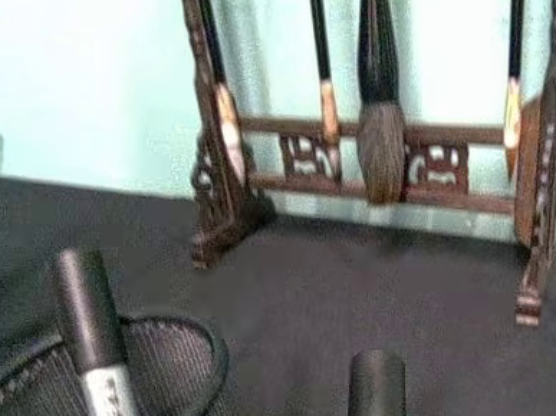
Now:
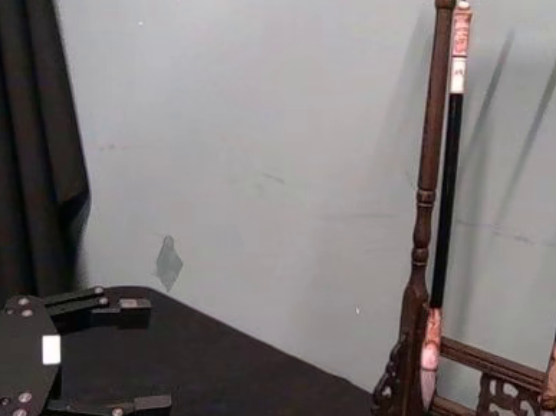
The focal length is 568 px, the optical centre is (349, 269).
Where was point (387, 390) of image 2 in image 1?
[204, 177]
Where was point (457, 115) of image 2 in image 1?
out of view
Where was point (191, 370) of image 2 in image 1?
[36, 227]
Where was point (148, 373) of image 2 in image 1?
out of view
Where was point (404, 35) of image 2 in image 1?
out of view
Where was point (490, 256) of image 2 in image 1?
[271, 34]
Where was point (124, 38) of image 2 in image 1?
out of view
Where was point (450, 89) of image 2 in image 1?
out of view
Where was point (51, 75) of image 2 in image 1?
out of view
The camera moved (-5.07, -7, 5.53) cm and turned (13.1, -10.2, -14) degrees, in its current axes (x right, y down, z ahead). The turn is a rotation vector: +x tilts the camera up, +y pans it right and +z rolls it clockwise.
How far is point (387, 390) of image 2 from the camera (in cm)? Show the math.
Match in image 1: (204, 177)
Lens distortion: small
Without the rotation = (204, 177) rotated by (-13.1, 10.2, 14) degrees = (319, 289)
Parallax in y = 289 - 390 = -101 px
Pixels from centre = 289 - 269 = 20 px
Depth = (focal length * move down - pixels from centre * move ahead) / parallax = (568 * (-7) - 20 * 5.53) / (-101) = (-3976 - 110.6) / (-101) = -4086.6 / (-101) = 40.5 cm
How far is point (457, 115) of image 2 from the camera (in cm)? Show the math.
Match in image 1: out of view, so can't triangulate
Estimated depth: about 33.0 cm
